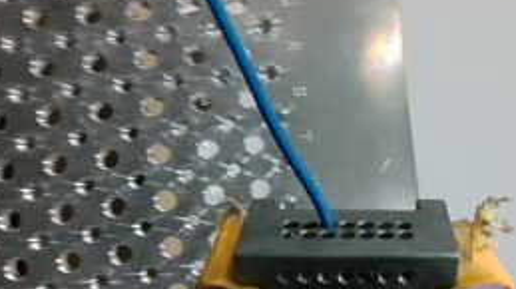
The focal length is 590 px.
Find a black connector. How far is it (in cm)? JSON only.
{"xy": [343, 240], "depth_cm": 11.7}
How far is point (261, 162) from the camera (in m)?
0.263
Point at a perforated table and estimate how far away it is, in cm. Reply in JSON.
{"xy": [46, 134], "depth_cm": 24.5}
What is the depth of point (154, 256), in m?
0.254
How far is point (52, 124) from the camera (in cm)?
24.6
